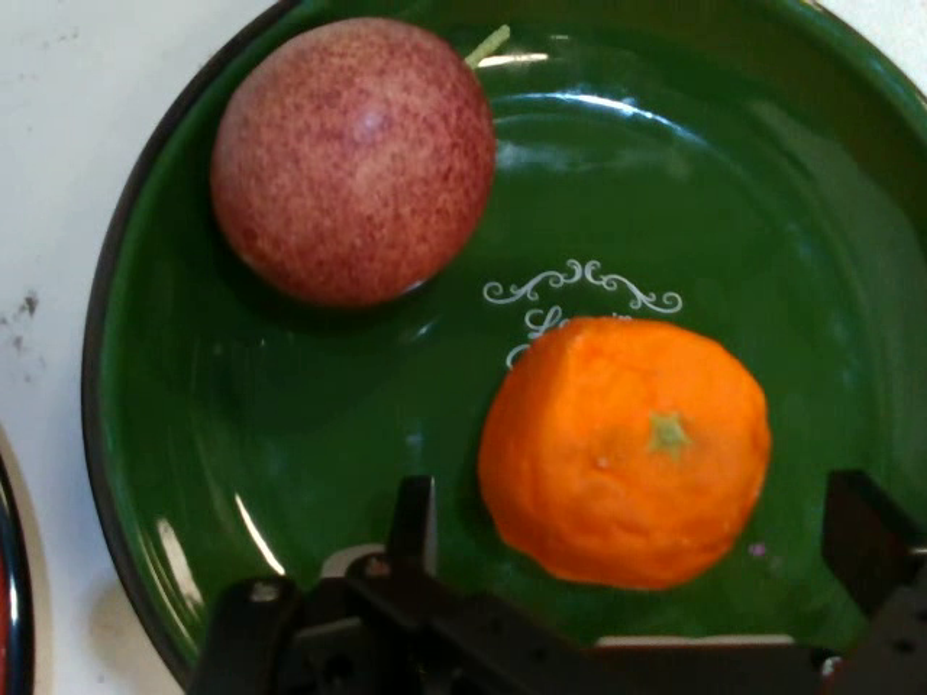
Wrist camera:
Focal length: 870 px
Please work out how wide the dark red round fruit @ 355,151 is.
6.6 cm
